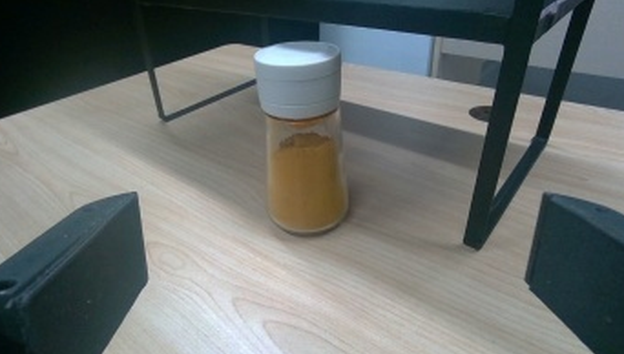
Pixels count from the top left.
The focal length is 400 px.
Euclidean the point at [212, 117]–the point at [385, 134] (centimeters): 25.8
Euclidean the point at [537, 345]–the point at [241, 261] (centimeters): 22.0
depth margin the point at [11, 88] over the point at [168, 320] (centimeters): 55.6
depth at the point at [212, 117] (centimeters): 59.2
